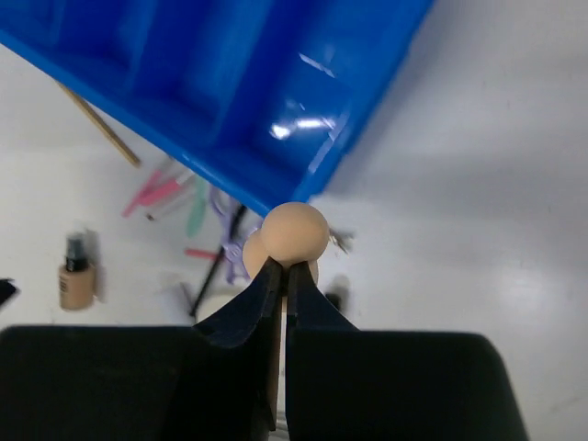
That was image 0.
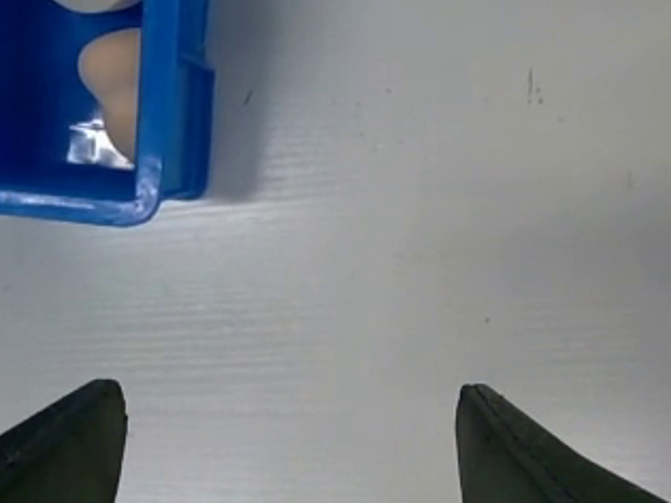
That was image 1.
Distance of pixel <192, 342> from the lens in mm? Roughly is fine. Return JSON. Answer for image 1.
{"result_mm": 369}
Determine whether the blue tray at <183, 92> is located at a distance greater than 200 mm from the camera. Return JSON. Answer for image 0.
{"result": true}
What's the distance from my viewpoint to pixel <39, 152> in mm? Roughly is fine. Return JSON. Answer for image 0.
{"result_mm": 416}
